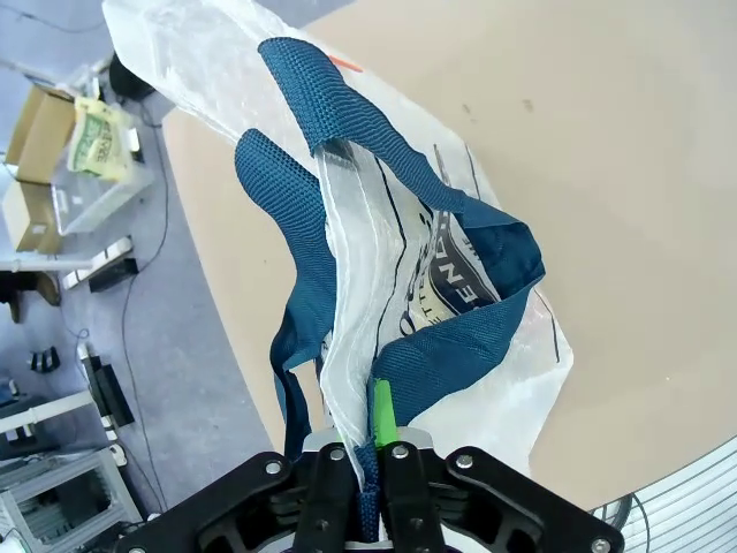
<question>Compute the depth of the point at <389, 134> in camera coordinates.
[1] 11.6 cm
[2] 21.1 cm
[3] 6.4 cm</question>
<answer>[1] 11.6 cm</answer>
<question>Compute the depth of the point at <235, 372> in camera coordinates.
[1] 74.7 cm
[2] 304.3 cm
[3] 37.0 cm
[4] 150.7 cm</question>
<answer>[4] 150.7 cm</answer>
<question>Compute the depth of the point at <641, 316> in camera coordinates.
[1] 72.9 cm
[2] 15.6 cm
[3] 33.7 cm</question>
<answer>[3] 33.7 cm</answer>
<question>Compute the depth of the point at <109, 149> in camera coordinates.
[1] 213.6 cm
[2] 131.2 cm</question>
<answer>[2] 131.2 cm</answer>
<question>Compute the depth of the point at <616, 434> in camera coordinates.
[1] 35.1 cm
[2] 56.8 cm
[3] 92.0 cm</question>
<answer>[1] 35.1 cm</answer>
<question>Compute the depth of the point at <162, 188> in camera coordinates.
[1] 152.3 cm
[2] 310.0 cm
[3] 106.7 cm
[4] 217.3 cm</question>
<answer>[1] 152.3 cm</answer>
